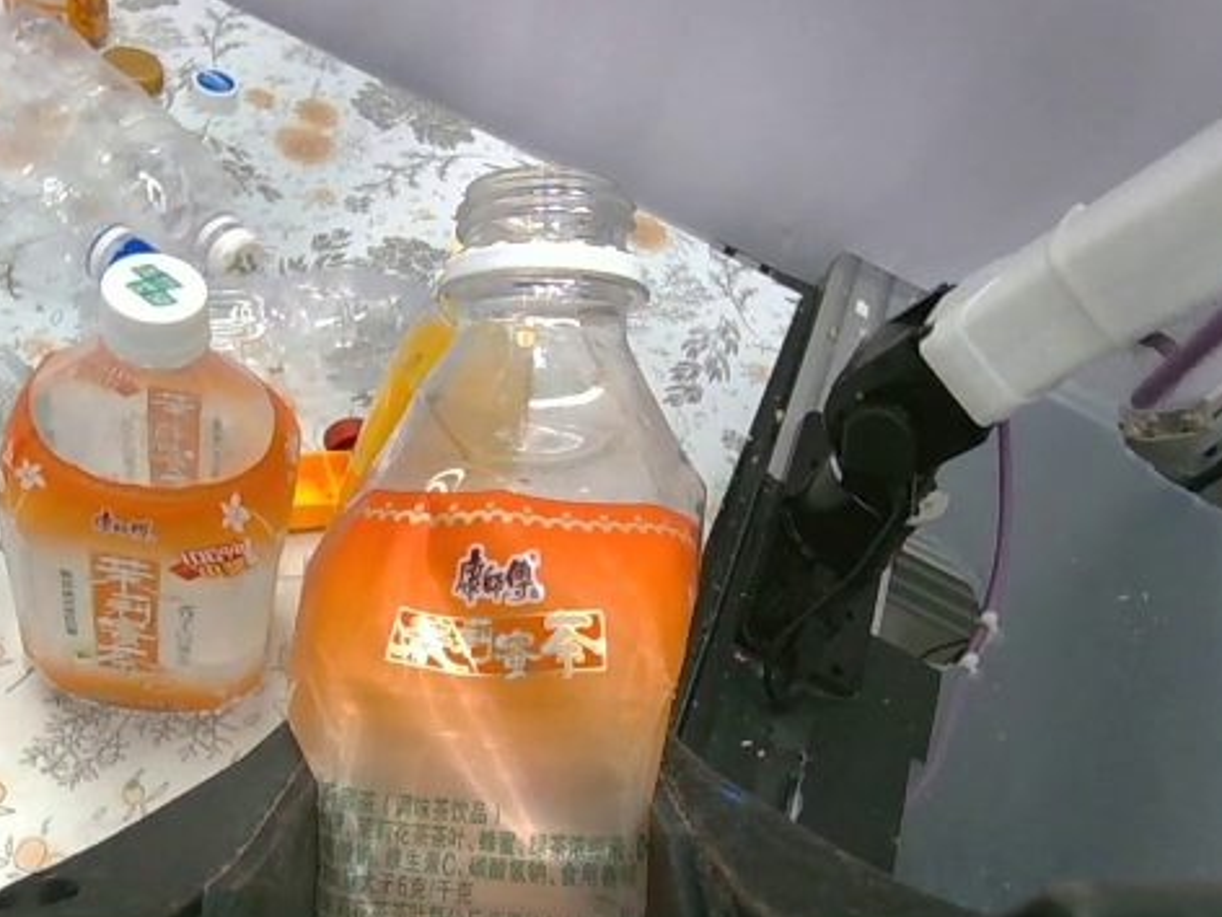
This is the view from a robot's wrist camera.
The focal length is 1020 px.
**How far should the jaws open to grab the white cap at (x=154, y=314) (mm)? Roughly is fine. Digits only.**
29

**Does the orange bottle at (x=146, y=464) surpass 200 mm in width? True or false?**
False.

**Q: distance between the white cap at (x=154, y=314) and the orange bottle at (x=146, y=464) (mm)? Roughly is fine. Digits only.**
48

